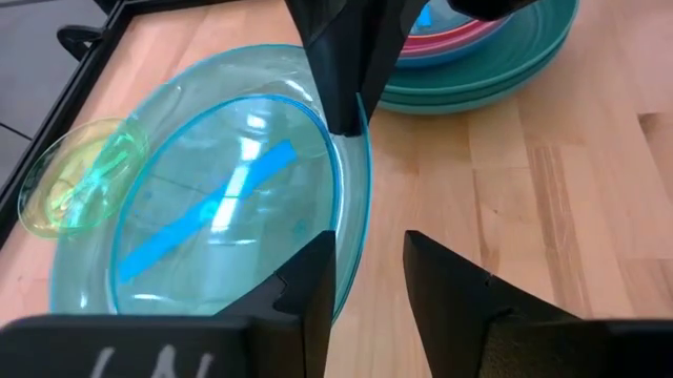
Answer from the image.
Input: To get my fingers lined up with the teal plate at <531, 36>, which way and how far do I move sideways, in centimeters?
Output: 16.2 centimeters right.
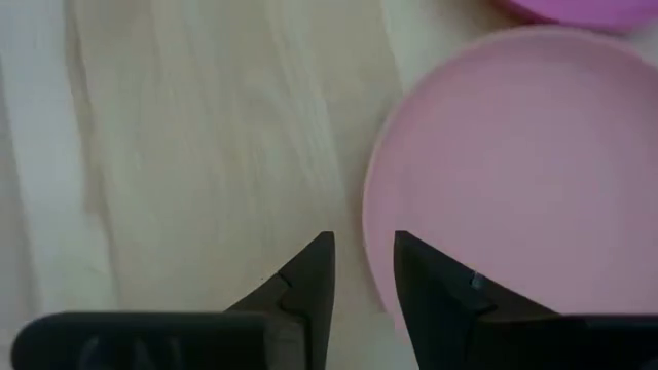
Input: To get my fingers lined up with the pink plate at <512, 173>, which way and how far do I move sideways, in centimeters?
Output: 9.4 centimeters right.
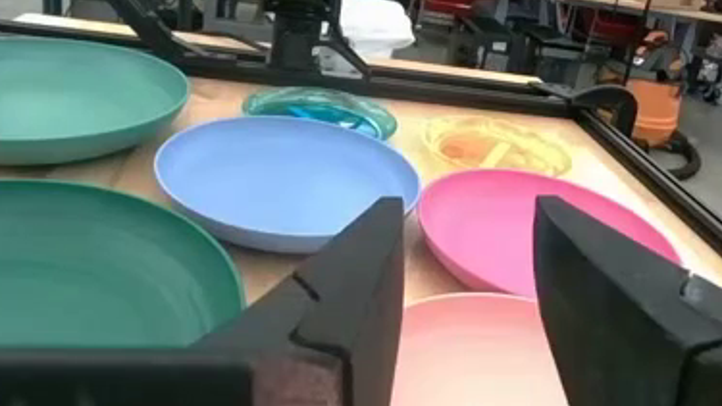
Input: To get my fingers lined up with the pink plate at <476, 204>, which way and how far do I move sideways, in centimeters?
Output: 4.5 centimeters right.
